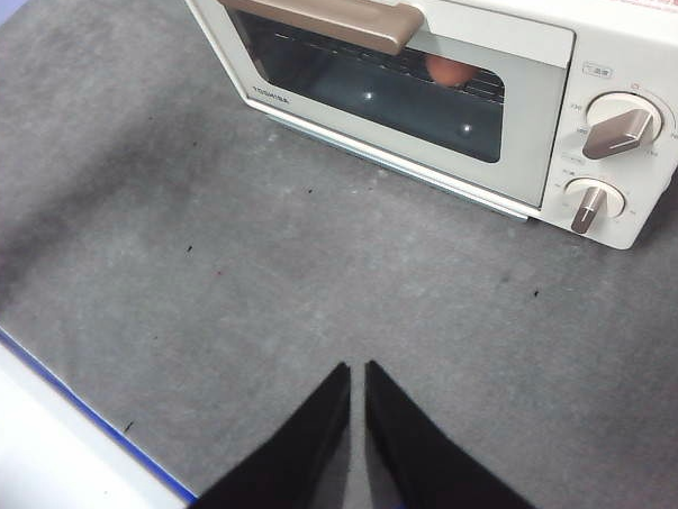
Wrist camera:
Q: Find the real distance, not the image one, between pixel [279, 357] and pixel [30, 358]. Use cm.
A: 23.1
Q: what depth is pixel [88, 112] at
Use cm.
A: 59.0
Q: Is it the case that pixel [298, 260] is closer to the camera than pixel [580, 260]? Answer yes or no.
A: No
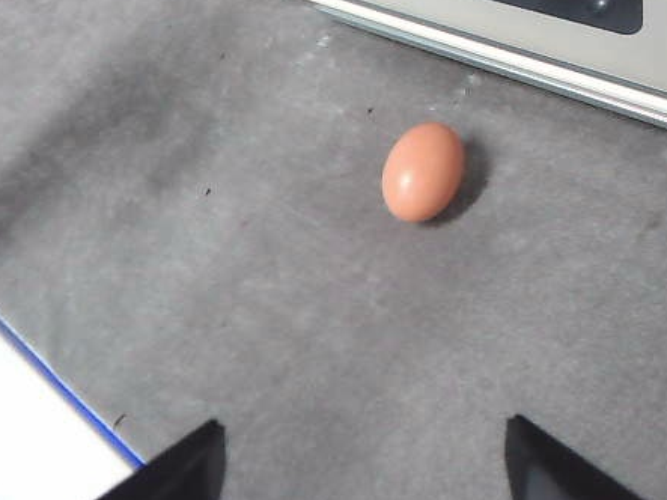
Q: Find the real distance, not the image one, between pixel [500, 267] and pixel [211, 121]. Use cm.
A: 24.8
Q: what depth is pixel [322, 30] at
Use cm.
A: 49.9
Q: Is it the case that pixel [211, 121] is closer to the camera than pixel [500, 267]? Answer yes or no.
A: No
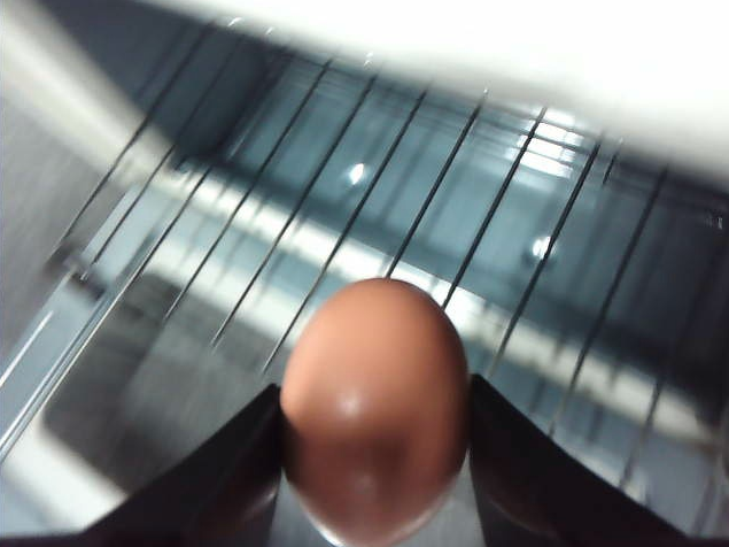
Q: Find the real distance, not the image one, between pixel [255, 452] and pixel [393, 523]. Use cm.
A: 2.9
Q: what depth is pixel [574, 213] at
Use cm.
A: 23.5
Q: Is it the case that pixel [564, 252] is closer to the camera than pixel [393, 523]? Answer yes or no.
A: No
